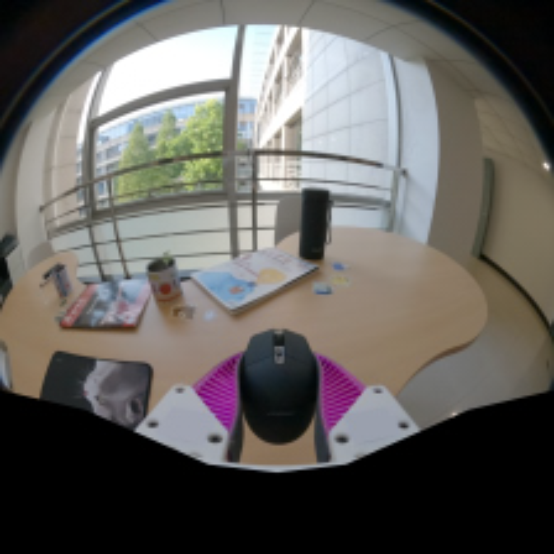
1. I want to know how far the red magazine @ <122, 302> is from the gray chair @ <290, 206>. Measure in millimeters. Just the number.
1101
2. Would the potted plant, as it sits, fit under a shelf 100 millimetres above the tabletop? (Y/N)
Y.
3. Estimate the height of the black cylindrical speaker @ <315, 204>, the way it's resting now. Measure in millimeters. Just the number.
195
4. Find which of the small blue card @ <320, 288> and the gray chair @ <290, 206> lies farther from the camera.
gray chair
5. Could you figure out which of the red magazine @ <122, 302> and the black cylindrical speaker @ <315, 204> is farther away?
black cylindrical speaker
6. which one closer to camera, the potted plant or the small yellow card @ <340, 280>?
potted plant
